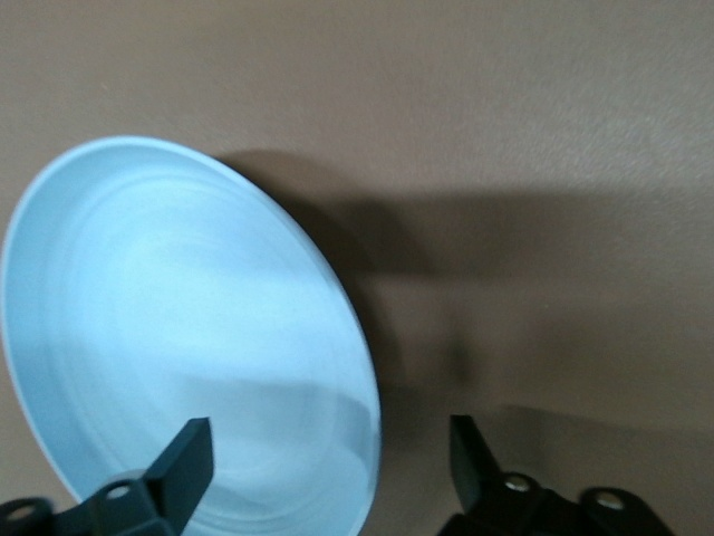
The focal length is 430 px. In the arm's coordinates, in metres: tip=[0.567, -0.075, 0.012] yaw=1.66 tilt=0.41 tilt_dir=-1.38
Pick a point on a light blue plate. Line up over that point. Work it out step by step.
Light blue plate: pixel (167, 296)
Going straight down, the gripper lands at: (343, 413)
Gap right in the image ≈ -0.090 m
Gap up in the image ≈ 0.041 m
Image right, in the arm's axes = (cos(yaw), sin(yaw)) = (cos(1.66), sin(1.66)) = (-0.089, 0.996)
Image up, in the arm's axes = (-sin(yaw), cos(yaw)) = (-0.996, -0.089)
Move = gap right * image right + gap up * image up = -0.090 * (-0.089, 0.996) + 0.041 * (-0.996, -0.089) = (-0.033, -0.093) m
New position = tip + move = (0.567, -0.075) + (-0.033, -0.093) = (0.534, -0.168) m
Distance to move = sqrt((-0.033)^2 + (-0.093)^2) = 0.099 m
Lined up to begin with (within 0.02 m)? 0.099 >= 0.02, so no
